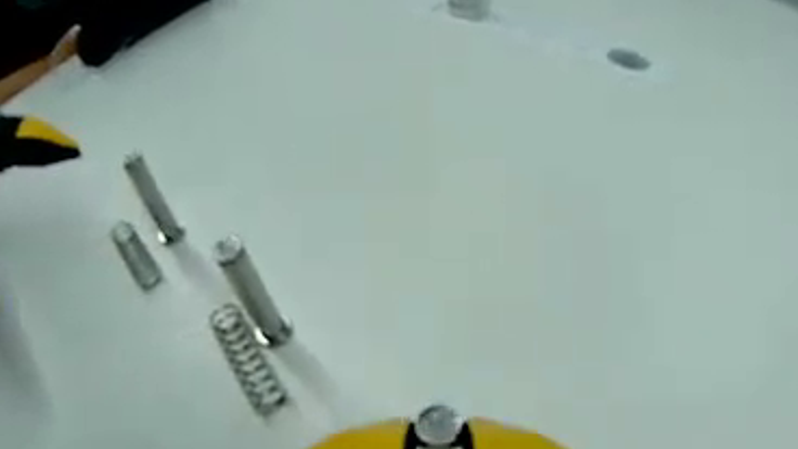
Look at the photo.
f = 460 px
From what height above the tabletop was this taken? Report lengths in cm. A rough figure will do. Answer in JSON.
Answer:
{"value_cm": 17}
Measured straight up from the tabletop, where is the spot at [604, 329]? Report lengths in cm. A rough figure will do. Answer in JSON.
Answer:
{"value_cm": 0}
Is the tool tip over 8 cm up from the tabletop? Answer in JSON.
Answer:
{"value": false}
